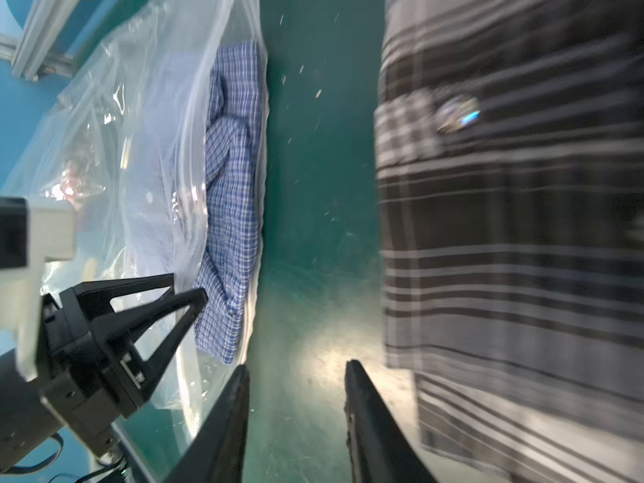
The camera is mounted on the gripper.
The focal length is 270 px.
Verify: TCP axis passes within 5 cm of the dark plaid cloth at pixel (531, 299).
Nope.
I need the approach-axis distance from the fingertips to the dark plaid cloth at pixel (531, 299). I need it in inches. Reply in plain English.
Projected onto the approach axis, the distance from the fingertips to the dark plaid cloth at pixel (531, 299) comes to 0.9 in.
